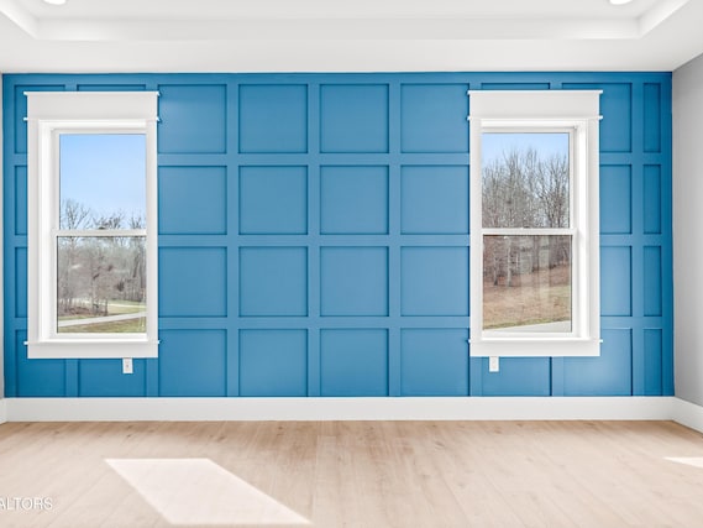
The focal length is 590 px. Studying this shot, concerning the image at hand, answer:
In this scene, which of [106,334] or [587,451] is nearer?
[587,451]

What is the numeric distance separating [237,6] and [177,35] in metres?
0.47

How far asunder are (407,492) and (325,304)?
1758mm

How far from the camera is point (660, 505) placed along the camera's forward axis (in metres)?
2.87

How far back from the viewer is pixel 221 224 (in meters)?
4.43

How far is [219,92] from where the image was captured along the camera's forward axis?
14.5ft

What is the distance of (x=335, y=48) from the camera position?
13.1ft

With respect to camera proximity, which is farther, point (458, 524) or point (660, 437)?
point (660, 437)

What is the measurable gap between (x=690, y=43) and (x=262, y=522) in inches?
156

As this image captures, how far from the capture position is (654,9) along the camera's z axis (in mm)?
3729

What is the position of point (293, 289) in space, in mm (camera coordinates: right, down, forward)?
(-439, 196, 4451)

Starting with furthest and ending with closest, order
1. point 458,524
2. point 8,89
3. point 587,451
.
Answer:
point 8,89
point 587,451
point 458,524

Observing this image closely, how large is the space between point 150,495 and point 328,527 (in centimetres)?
97

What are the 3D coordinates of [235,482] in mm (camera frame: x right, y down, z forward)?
(-613, 1154, 3108)

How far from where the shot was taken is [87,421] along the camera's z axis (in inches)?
171

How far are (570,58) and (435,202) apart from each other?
1.37 metres

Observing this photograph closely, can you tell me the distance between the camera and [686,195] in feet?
14.4

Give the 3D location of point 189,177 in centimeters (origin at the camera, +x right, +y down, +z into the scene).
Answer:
(-122, -65, 442)

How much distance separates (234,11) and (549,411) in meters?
3.57

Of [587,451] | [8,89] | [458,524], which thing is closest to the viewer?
[458,524]

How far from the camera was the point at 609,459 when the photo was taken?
357 cm

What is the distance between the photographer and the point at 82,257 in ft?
14.9

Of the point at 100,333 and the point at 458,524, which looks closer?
the point at 458,524
